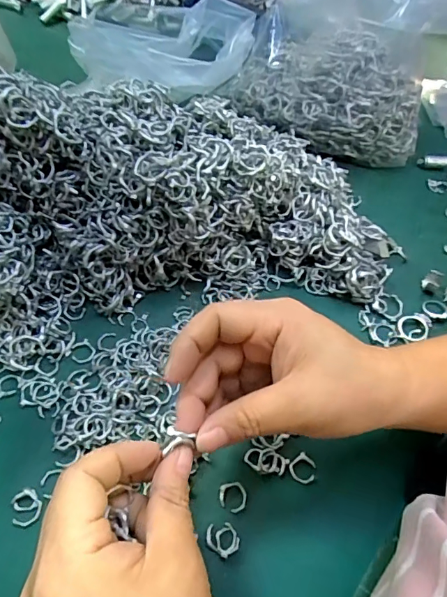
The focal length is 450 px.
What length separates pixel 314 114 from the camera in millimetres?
462

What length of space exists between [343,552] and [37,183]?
321 millimetres

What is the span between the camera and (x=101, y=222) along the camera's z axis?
1.100 feet

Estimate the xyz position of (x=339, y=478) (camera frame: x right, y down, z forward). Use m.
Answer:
(0.076, 0.117, 0.296)

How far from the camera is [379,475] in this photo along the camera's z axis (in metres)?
0.297

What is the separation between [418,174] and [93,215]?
1.195 feet

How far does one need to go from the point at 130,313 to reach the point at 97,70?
23.7cm

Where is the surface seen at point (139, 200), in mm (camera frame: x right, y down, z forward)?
(-64, -75, 337)

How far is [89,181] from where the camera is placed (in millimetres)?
337

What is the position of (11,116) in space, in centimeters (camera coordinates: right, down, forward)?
(-14.4, -12.3, 29.6)

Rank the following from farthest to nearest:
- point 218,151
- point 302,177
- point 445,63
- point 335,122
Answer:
point 445,63 > point 335,122 > point 302,177 > point 218,151

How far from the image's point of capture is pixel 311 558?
27.2 cm

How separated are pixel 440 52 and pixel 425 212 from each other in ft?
1.014

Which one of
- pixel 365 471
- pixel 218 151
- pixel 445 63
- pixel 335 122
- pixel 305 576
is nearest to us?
pixel 305 576

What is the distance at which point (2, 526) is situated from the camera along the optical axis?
0.854ft

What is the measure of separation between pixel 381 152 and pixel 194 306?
277 millimetres

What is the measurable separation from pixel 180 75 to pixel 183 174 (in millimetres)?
144

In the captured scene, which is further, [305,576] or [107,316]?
[107,316]

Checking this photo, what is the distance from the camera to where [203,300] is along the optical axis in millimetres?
374

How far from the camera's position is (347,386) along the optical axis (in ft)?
0.715

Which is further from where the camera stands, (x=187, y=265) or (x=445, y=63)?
(x=445, y=63)

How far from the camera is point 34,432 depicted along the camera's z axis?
29.4 cm

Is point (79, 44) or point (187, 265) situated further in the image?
point (79, 44)
